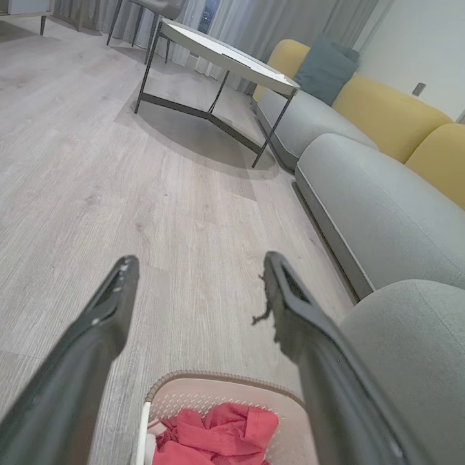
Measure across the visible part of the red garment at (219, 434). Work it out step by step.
Actual size ≈ 17.8 cm
Endpoints: (161, 434), (272, 434)
Apparent size = 272 − 161 = 111 px
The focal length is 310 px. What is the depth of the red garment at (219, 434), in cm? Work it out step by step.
Distance = focal length × actual size ÷ apparent size = 310 × 17.8 ÷ 111 = 49.7 cm
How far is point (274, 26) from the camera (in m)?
3.482
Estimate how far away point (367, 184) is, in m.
1.208
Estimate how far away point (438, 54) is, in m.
2.468
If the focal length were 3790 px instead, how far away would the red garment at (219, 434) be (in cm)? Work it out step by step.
Distance = focal length × actual size ÷ apparent size = 3790 × 17.8 ÷ 111 = 607.8 cm
